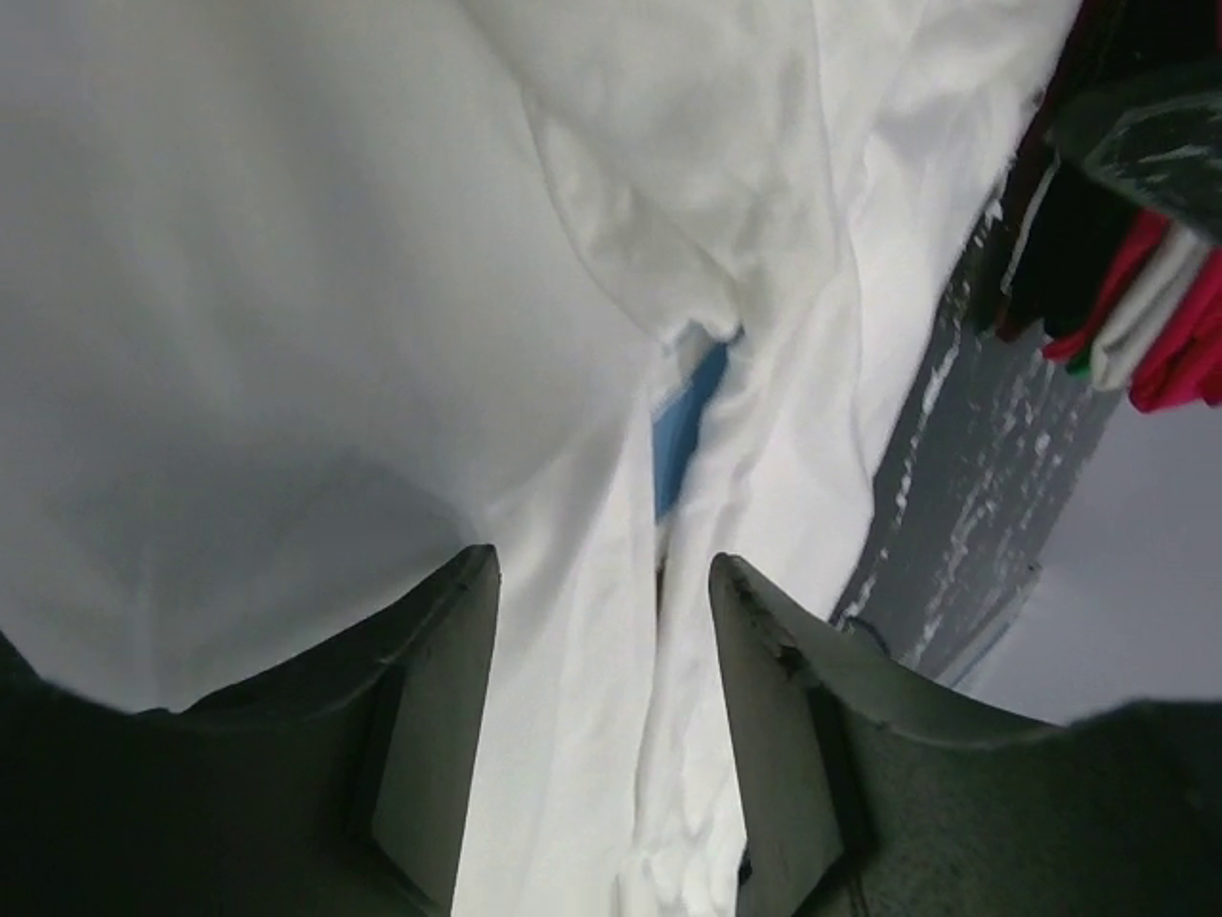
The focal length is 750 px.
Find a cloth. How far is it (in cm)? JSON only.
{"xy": [1148, 304], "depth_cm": 30.6}
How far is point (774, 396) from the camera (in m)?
0.182
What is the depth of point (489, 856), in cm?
21.1
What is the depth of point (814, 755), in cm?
7.3
